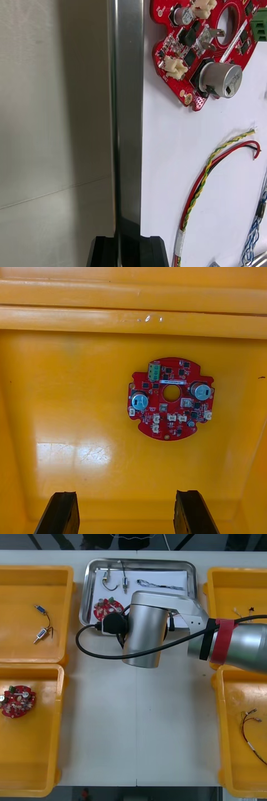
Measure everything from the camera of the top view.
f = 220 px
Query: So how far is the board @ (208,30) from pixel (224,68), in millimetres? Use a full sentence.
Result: A string stretched from the board @ (208,30) to pixel (224,68) would measure 23 millimetres.
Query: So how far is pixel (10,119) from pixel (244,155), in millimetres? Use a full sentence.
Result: A string stretched from pixel (10,119) to pixel (244,155) would measure 187 millimetres.
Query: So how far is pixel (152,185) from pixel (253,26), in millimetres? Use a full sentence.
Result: A string stretched from pixel (152,185) to pixel (253,26) would measure 123 millimetres.
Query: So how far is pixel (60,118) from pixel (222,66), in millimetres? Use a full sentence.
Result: A string stretched from pixel (60,118) to pixel (222,66) would measure 92 millimetres.
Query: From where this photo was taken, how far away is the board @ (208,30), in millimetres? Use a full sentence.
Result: The distance between the camera and the board @ (208,30) comes out to 122 millimetres.
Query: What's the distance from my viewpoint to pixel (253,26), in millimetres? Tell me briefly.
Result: The distance between the lens and pixel (253,26) is 141 millimetres.
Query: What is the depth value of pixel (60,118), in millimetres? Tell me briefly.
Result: The distance between the lens and pixel (60,118) is 104 millimetres.
